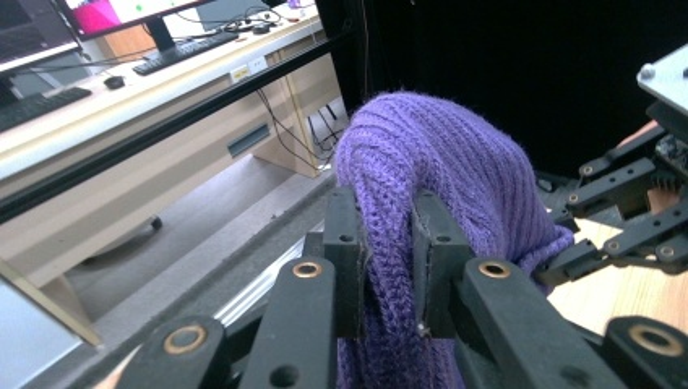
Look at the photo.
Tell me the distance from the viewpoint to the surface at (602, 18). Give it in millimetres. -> 866 millimetres
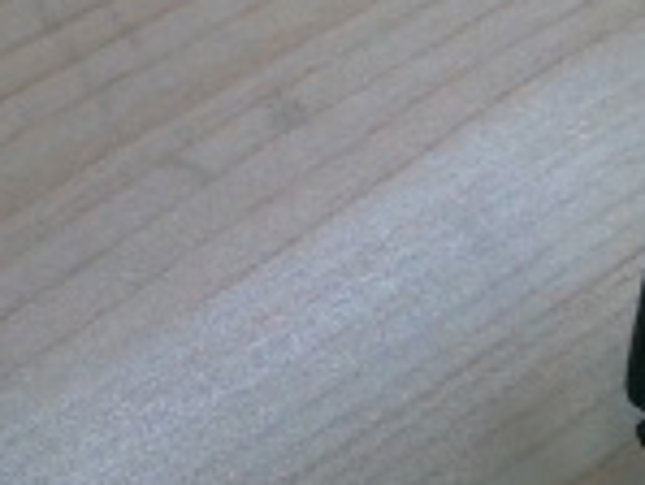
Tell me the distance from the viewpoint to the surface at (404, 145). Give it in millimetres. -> 133 millimetres
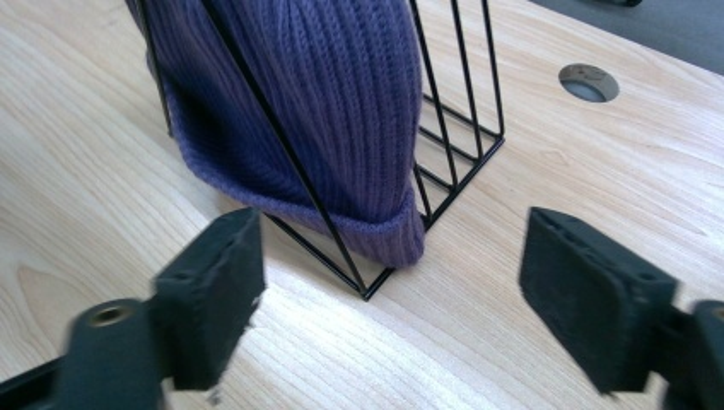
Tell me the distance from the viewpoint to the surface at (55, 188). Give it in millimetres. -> 249 millimetres
